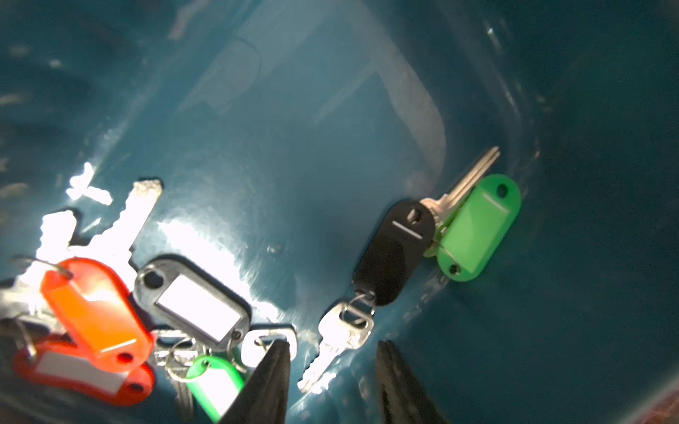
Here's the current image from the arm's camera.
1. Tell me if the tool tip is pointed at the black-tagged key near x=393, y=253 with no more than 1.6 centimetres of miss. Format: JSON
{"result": false}
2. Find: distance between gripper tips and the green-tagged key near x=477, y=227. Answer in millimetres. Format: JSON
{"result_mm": 78}
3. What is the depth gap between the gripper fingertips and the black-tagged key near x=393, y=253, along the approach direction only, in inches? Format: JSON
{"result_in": 0.9}
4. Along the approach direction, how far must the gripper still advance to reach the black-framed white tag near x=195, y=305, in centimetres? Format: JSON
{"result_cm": 0.8}
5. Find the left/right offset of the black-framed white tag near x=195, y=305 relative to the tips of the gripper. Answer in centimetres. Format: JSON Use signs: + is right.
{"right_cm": -5.6}
